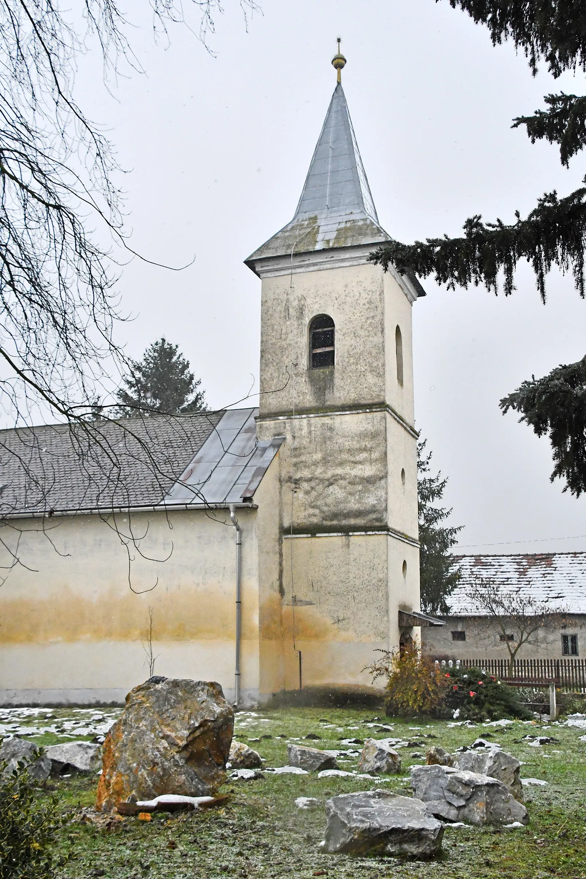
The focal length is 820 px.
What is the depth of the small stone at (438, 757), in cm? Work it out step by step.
Edge pixels: (425, 755), (453, 757)
True size ≈ 27.3 cm
Size in the image = √((453 − 425)² + (757 − 755)²) = 28 px
Depth = focal length × true size / size in the image = 820 × 27.3 / 28 = 799.5 cm
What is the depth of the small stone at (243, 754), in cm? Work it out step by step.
Edge pixels: (227, 760), (264, 760)
True size ≈ 39.4 cm
Size in the image = 264 − 227 = 37 px
Depth = focal length × true size / size in the image = 820 × 39.4 / 37 = 873.2 cm
